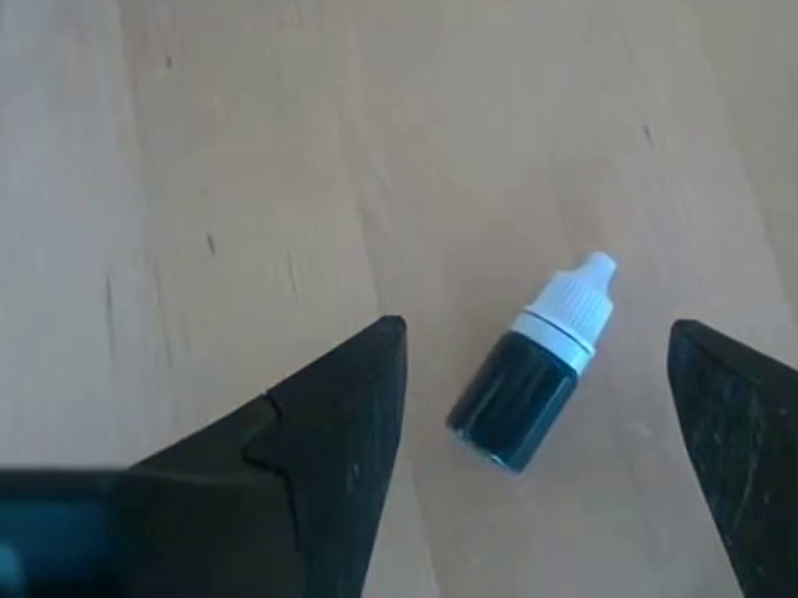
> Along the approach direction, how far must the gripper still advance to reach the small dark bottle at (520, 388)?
0.9 centimetres
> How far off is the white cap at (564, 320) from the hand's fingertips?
1.7 centimetres
